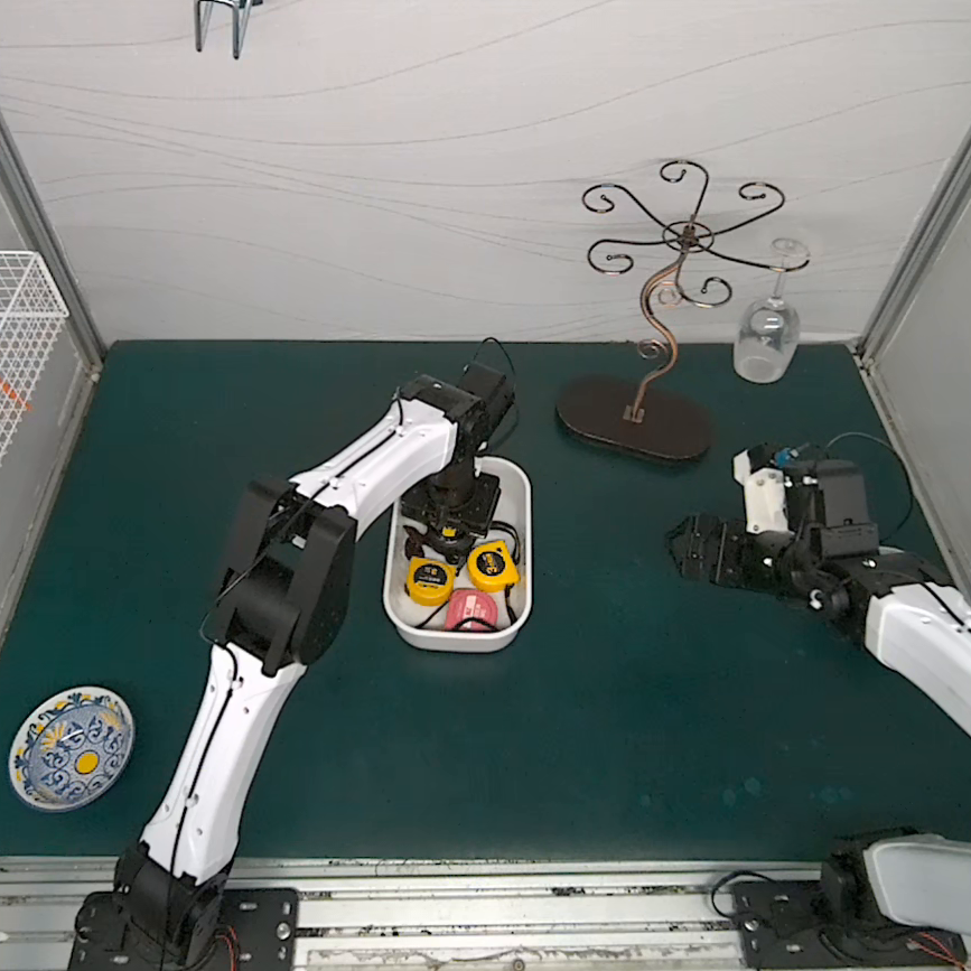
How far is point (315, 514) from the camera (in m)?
0.624
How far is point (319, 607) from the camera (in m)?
0.598
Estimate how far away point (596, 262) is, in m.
0.869
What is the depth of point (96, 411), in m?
1.159
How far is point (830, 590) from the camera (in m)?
0.638
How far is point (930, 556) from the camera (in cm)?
103.8
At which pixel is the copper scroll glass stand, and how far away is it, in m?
(605, 412), 1.136 m
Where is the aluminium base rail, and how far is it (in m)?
(794, 912), 0.763 m
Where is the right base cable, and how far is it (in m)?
(721, 879), 0.763 m
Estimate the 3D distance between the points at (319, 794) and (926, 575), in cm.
60.2
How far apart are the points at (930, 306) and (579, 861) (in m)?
0.877
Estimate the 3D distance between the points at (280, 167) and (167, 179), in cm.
14.3
